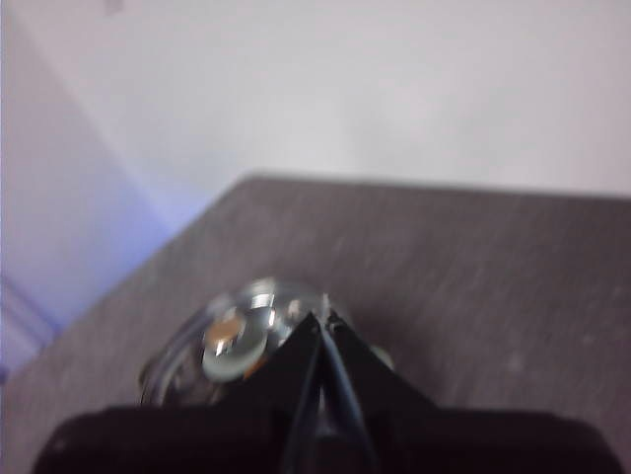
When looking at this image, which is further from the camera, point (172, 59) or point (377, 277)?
point (172, 59)

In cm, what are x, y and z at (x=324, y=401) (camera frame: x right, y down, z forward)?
(0.0, 4.3, 11.4)

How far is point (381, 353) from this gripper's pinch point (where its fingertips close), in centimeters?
33.8

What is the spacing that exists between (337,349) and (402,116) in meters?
0.738

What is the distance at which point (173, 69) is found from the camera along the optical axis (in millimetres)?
1049

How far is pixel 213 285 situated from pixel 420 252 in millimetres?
380

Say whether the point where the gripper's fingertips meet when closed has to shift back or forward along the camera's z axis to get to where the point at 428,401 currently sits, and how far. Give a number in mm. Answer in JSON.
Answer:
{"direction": "back", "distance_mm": 50}

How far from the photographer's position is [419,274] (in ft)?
2.204

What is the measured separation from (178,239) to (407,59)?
60.7 centimetres

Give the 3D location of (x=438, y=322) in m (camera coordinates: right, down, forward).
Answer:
(0.153, 0.116, 0.594)

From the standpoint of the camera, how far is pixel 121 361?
2.431 ft

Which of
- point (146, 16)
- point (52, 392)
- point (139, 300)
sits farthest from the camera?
point (146, 16)

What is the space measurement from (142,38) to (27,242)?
2.437 ft

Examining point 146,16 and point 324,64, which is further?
point 146,16

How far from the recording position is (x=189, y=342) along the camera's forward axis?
0.530 meters

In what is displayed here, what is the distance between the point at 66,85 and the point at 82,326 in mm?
821

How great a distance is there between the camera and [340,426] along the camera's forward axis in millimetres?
101

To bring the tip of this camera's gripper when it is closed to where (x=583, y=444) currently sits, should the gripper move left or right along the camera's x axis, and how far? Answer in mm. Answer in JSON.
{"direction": "right", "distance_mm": 32}

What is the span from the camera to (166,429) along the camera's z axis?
54 millimetres

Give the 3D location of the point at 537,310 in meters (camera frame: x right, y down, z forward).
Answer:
(0.268, 0.094, 0.558)

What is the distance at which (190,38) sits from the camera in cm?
94.1

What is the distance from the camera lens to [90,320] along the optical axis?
859 mm

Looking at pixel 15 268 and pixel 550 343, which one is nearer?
pixel 550 343

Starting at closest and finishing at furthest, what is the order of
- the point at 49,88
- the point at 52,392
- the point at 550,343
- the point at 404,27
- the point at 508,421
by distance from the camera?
the point at 508,421 < the point at 550,343 < the point at 404,27 < the point at 52,392 < the point at 49,88

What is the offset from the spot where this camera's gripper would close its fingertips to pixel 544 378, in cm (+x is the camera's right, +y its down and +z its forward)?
(24.3, 13.1, 35.7)

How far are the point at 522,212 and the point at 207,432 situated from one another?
726 mm

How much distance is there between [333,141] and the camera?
92.2cm
